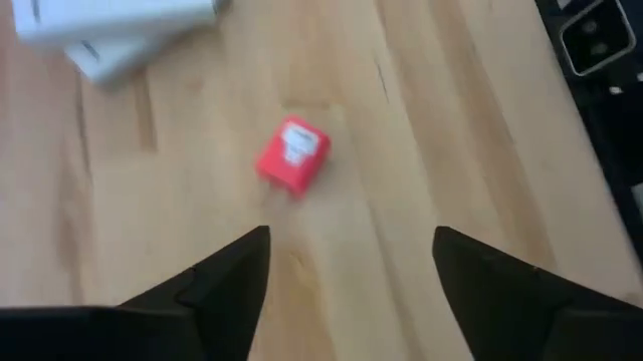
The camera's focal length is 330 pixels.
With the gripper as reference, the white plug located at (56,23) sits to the left.
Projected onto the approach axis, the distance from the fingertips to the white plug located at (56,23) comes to 12.2 centimetres.
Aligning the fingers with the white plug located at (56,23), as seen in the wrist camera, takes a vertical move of 8.0 centimetres up.
